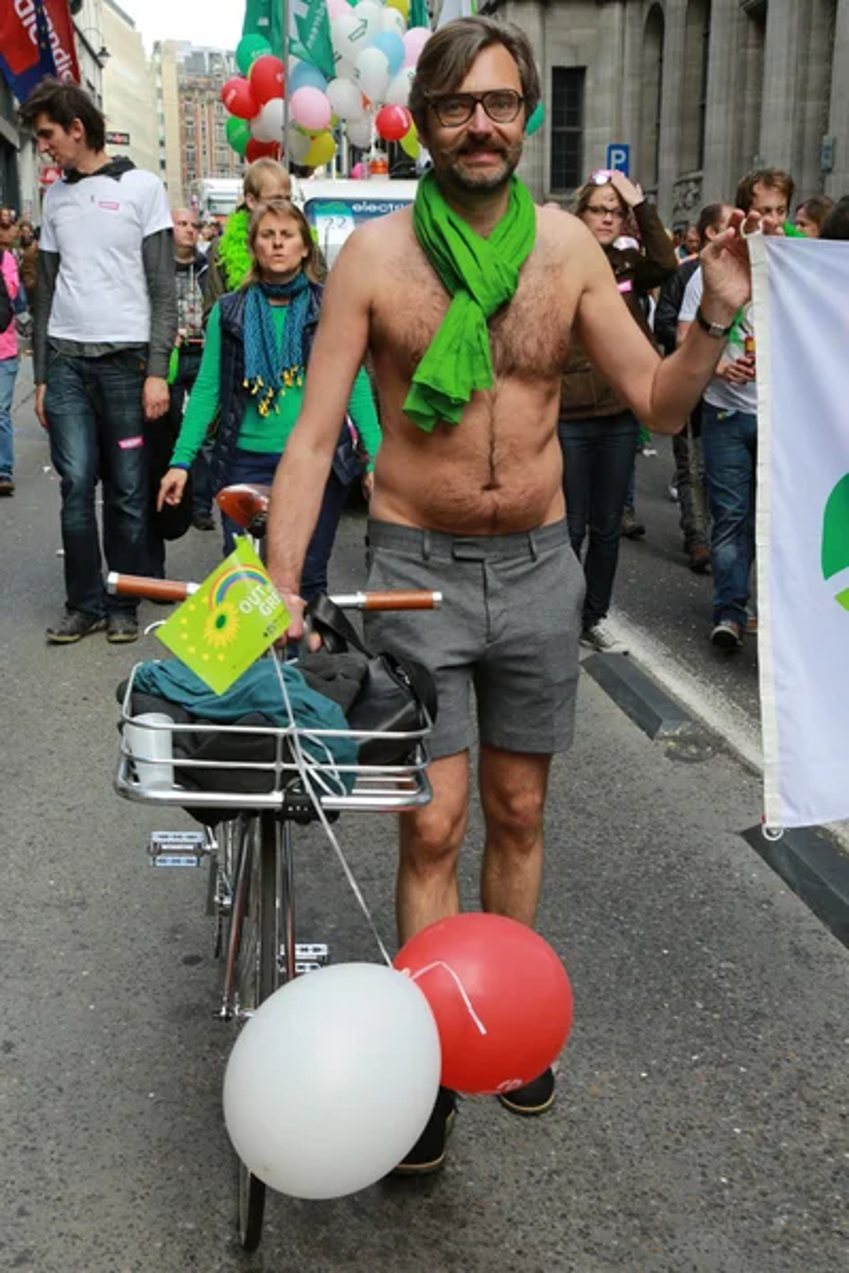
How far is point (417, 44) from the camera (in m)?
14.71
